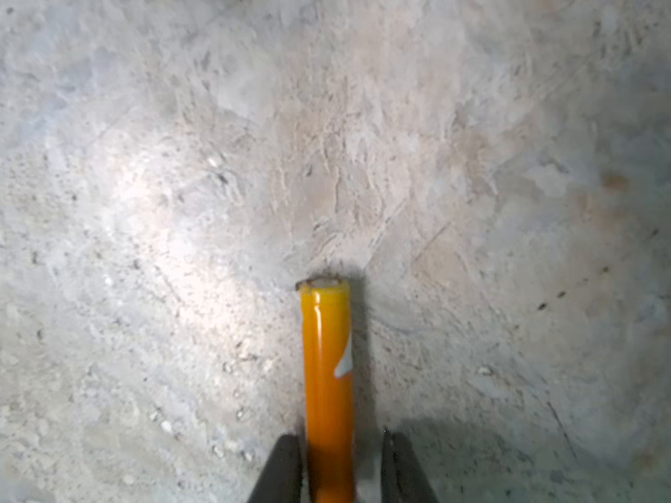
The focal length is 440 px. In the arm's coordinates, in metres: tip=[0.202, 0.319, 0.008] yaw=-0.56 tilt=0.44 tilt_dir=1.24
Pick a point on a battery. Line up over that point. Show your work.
Battery: pixel (328, 398)
Spot straight below the gripper: (332, 459)
Gap right in the picture: about 0.000 m
Gap up in the picture: about 0.014 m
Picture right, in the arm's axes = (cos(yaw), sin(yaw)) = (cos(-0.56), sin(-0.56)) = (0.847, -0.531)
Picture up, in the arm's axes = (-sin(yaw), cos(yaw)) = (0.531, 0.847)
Move = gap right * picture right + gap up * picture up = 0.000 * (0.847, -0.531) + 0.014 * (0.531, 0.847) = (0.007, 0.012) m
Goal = tip + move = (0.202, 0.319) + (0.007, 0.012) = (0.209, 0.331) m
Length of the move = sqrt(0.007^2 + 0.012^2) = 0.014 m
Lined up to begin with (within 0.02 m)? 0.014 < 0.02, so yes
